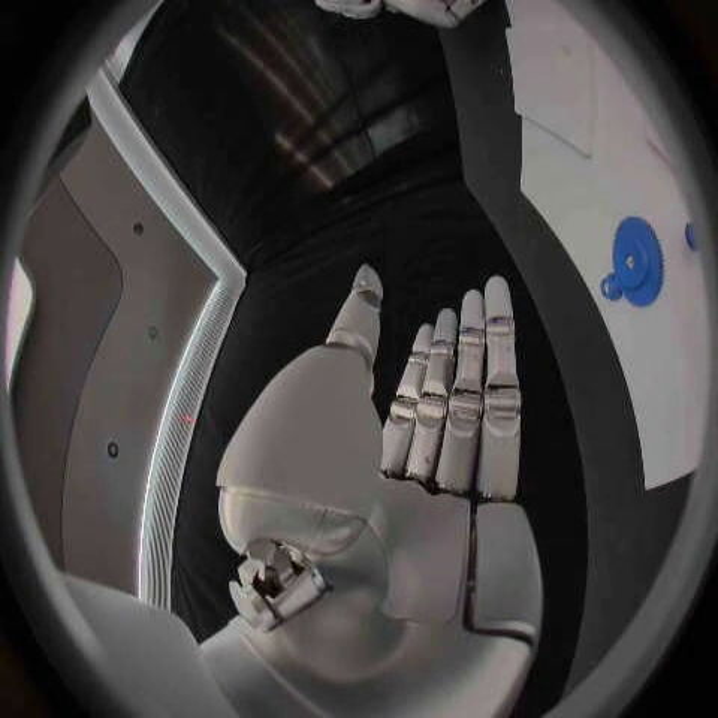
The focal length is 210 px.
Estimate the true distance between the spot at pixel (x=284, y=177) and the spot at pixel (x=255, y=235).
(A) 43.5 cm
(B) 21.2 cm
A
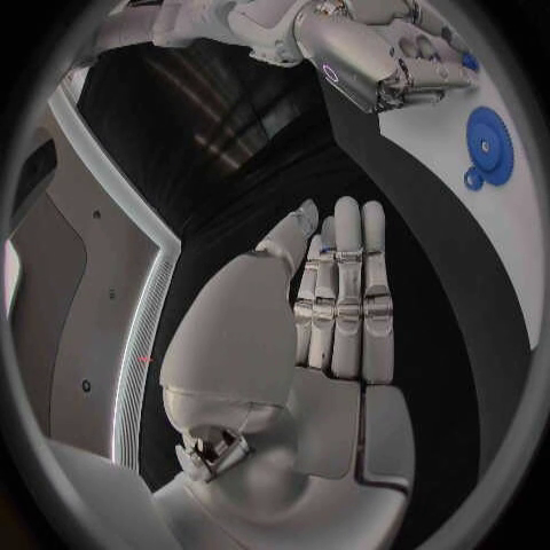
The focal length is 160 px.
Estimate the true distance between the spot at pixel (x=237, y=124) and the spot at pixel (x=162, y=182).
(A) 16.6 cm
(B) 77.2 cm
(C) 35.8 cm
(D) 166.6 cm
B
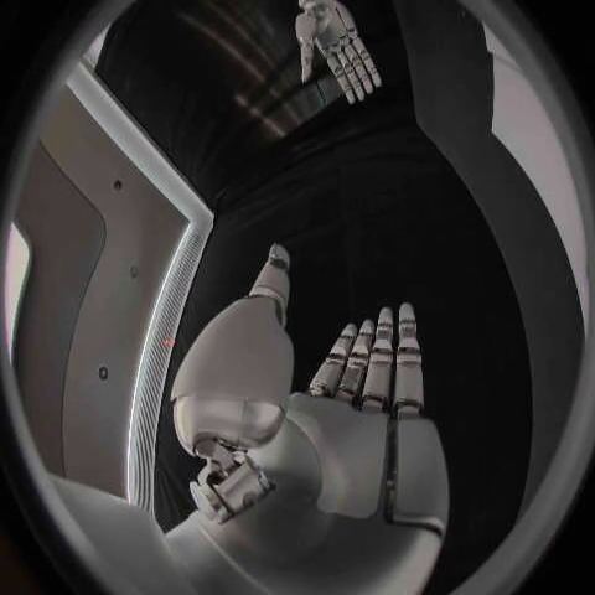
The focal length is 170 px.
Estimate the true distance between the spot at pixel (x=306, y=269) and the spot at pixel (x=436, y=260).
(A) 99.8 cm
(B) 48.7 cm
B
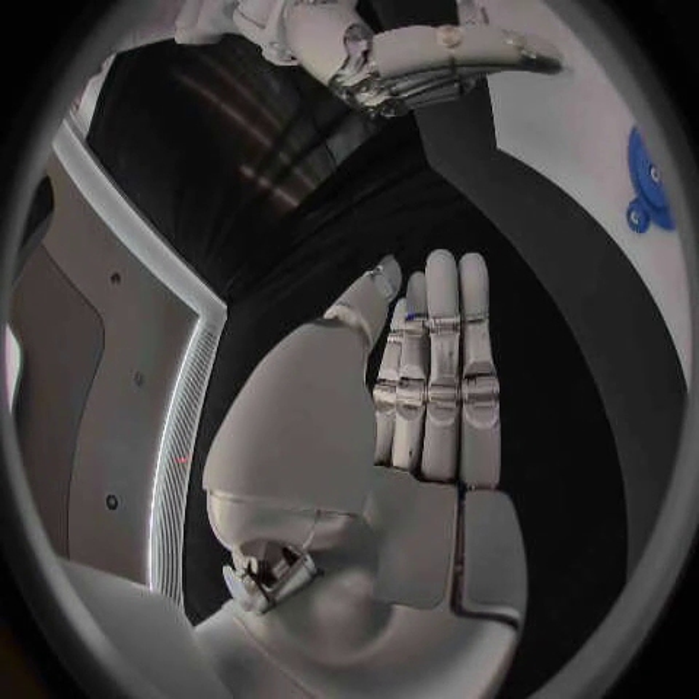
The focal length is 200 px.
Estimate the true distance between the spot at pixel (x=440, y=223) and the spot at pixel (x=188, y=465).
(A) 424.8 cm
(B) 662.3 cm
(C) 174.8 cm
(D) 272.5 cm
C
